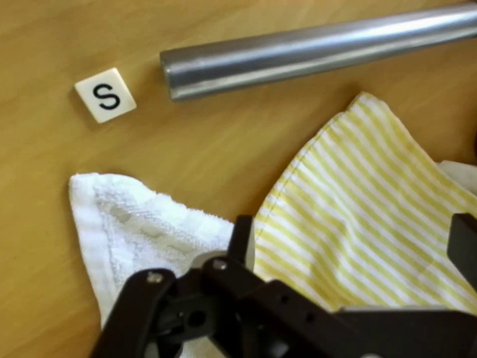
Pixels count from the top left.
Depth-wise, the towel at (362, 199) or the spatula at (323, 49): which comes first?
the spatula
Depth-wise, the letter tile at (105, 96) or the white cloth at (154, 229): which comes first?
the letter tile
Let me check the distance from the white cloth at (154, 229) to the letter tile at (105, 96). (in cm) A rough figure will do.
about 7 cm
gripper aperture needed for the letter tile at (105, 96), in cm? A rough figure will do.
about 2 cm
